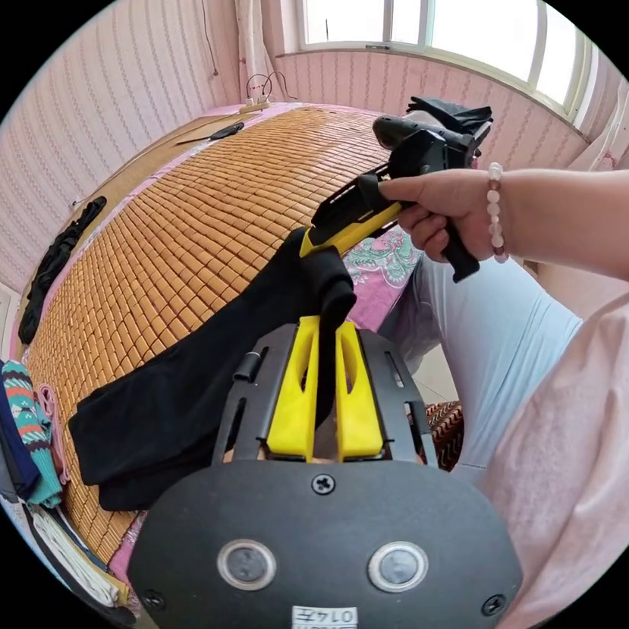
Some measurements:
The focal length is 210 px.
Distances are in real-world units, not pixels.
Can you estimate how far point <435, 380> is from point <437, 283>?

67.5 centimeters.

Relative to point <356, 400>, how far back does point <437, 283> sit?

30.1 centimeters.

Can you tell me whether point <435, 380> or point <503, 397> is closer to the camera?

Point <503, 397>.

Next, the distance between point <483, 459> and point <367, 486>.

25.1 centimeters.

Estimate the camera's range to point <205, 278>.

41.0 centimeters.

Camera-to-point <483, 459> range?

16.2 centimeters.

